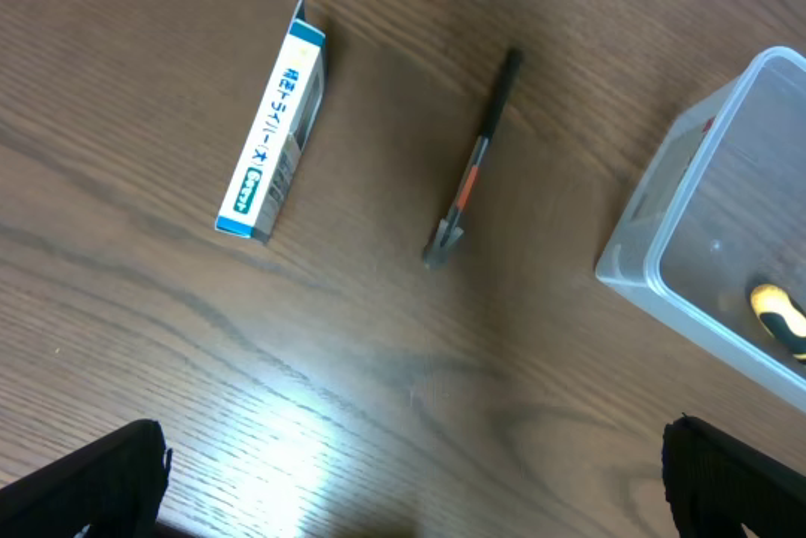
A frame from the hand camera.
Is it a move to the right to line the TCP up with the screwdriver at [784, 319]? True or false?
True

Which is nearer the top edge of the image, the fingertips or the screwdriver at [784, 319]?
The screwdriver at [784, 319]

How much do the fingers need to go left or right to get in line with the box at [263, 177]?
Left 9.6 centimetres

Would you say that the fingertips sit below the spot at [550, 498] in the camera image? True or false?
False

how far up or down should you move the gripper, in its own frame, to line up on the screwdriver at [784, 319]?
Down 13.4 centimetres

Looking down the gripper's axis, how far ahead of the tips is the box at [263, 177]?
Roughly 20.8 centimetres

